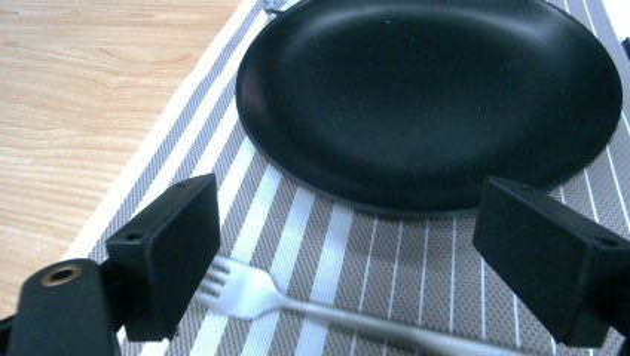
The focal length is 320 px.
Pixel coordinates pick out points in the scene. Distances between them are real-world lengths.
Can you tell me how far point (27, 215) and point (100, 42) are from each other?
189mm

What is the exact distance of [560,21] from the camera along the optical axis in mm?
207

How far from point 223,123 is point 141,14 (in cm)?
20.3

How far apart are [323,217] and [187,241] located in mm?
100

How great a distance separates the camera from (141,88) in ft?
0.839

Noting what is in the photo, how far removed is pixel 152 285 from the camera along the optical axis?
0.066m

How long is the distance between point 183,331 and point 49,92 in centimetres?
24.7

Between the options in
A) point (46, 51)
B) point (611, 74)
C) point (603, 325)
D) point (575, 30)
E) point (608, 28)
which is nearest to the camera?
point (603, 325)

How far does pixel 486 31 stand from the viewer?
0.231 metres

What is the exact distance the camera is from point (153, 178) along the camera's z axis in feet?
0.660

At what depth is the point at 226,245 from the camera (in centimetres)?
16.9

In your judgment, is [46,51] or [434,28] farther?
[46,51]

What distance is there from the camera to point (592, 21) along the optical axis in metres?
0.235

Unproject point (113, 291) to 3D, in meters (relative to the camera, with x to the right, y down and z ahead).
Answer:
(-0.039, 0.022, 0.063)

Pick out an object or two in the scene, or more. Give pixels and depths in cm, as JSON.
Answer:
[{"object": "black plate", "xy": [431, 95], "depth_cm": 20.9}, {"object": "silver fork", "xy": [297, 301], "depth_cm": 14.5}, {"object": "grey striped placemat", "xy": [327, 267], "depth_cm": 15.6}]

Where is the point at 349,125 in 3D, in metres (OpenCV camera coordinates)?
(0.023, -0.034, 0.203)

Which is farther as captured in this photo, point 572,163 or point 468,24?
point 468,24

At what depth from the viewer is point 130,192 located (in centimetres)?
19.7
